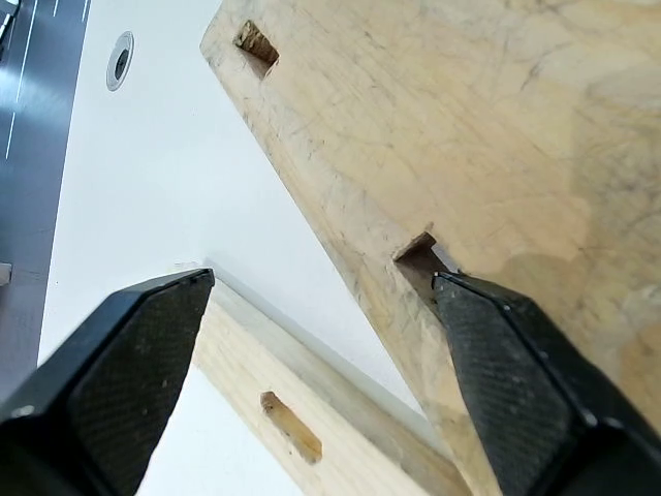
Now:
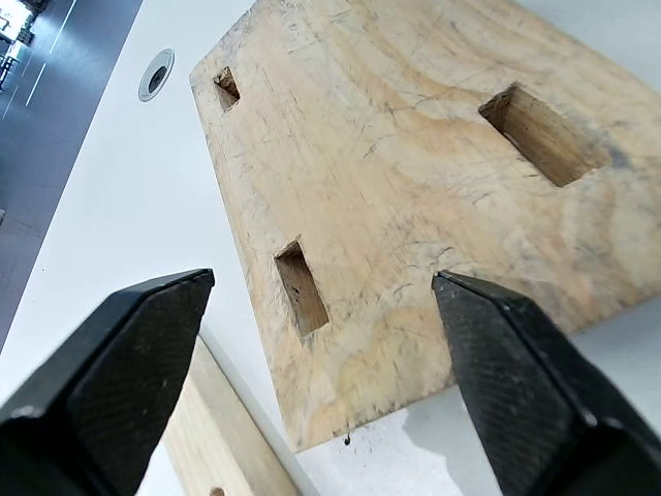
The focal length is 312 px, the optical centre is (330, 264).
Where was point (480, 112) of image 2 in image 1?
out of view
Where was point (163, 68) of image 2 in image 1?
[125, 52]
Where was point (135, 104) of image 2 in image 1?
[105, 96]
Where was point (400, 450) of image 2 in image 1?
hidden
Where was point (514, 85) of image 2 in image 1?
out of view
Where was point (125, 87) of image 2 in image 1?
[93, 83]
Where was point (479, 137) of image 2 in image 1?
out of view
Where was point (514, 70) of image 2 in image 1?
out of view
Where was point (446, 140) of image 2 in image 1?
out of view
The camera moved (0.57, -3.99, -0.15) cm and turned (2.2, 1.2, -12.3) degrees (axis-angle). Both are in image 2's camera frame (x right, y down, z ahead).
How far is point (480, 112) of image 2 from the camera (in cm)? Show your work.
Match in image 1: out of view, so can't triangulate
Estimated depth ≈ 10.2 cm
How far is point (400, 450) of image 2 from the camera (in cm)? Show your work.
Match in image 1: hidden, so can't triangulate
Estimated depth ≈ 11.4 cm
